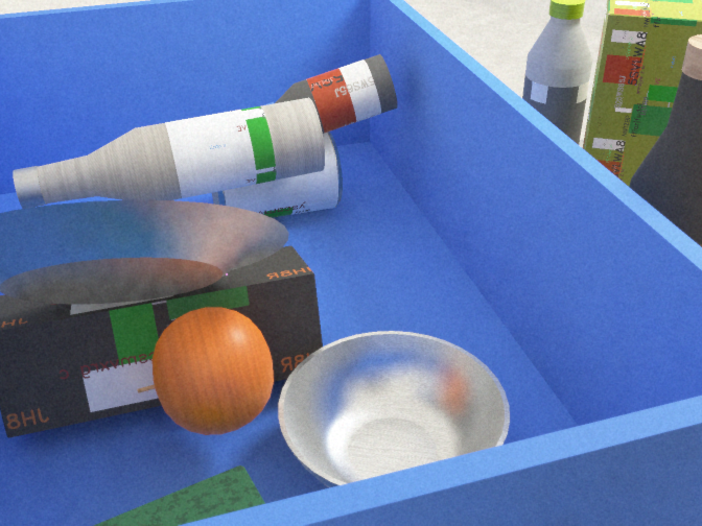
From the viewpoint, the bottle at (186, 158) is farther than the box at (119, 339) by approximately 111 mm.
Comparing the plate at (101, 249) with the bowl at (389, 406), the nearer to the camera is the plate.
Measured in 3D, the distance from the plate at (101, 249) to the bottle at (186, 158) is 245 mm.
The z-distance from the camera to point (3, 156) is 766 mm.
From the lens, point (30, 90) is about 740 mm away.
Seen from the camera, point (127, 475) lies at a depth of 496 mm.
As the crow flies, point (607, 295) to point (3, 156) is 575 mm.
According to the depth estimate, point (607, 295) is 464 mm from the camera.
